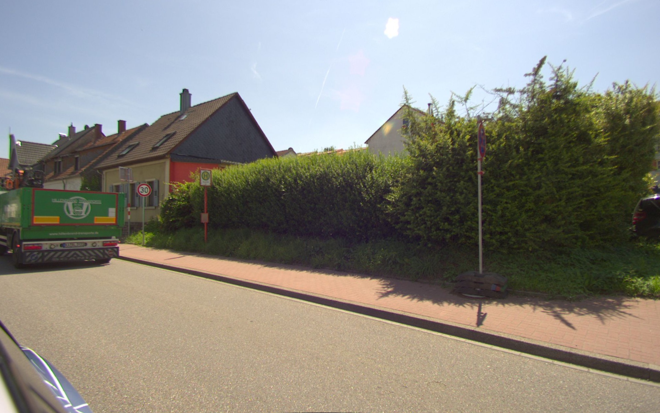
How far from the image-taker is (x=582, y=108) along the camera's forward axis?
650 centimetres

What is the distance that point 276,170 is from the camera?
1156 cm

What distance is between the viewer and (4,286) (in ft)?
23.7

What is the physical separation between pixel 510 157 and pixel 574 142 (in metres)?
1.26

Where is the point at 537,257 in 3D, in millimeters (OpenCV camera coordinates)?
(4118, 983, 6630)

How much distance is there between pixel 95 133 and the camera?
119 ft

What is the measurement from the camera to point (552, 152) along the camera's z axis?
6534mm

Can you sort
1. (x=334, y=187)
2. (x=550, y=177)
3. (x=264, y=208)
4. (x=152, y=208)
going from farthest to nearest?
(x=152, y=208) > (x=264, y=208) > (x=334, y=187) > (x=550, y=177)

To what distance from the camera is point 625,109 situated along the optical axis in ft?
23.6

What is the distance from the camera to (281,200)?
36.0ft

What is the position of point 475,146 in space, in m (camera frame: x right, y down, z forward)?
(3.01, -1.14, 6.87)

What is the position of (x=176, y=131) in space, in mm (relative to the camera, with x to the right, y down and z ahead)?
(-9864, -4754, 22845)

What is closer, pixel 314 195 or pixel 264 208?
pixel 314 195

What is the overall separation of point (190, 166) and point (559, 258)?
17.4 metres

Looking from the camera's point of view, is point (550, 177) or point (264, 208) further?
point (264, 208)

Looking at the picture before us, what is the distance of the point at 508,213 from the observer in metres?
6.66

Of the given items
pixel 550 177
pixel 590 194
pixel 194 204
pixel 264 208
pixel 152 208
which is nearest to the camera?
pixel 550 177

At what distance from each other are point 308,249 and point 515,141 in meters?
5.46

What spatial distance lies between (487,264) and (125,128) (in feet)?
117

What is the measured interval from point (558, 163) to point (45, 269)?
12.6 meters

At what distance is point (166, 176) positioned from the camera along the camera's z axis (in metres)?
19.9

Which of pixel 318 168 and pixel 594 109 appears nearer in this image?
pixel 594 109

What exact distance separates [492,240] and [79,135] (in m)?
47.4
